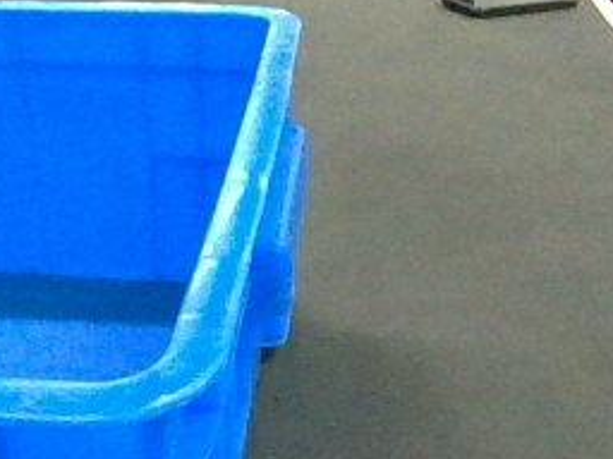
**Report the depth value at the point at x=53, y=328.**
About 508 millimeters

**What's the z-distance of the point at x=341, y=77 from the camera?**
About 970 millimeters

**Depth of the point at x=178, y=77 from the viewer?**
About 491 millimeters

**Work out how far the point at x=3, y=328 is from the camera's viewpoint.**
About 507 millimeters

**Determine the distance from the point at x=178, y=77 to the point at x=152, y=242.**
About 98 millimeters

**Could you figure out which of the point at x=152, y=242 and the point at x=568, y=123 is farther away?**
The point at x=568, y=123

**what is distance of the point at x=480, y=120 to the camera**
About 880 millimeters

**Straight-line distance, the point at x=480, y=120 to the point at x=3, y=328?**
About 512 millimeters

